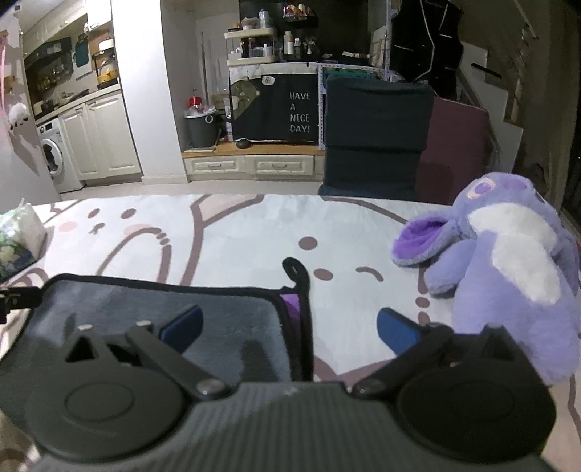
Input: Need to know the nearer one: the spot at pixel column 243, row 33 or the spot at pixel column 429, row 267. Answer in a sentence.
Output: It's the spot at pixel column 429, row 267.
Input: Need to know the nearer one: the spot at pixel column 173, row 338 or the spot at pixel column 511, row 223. Answer in a sentence.
Output: It's the spot at pixel column 173, row 338.
Input: Need to know the nearer one: the spot at pixel column 228, row 297 or the spot at pixel column 84, row 99. Answer in a sentence.
Output: It's the spot at pixel column 228, row 297.
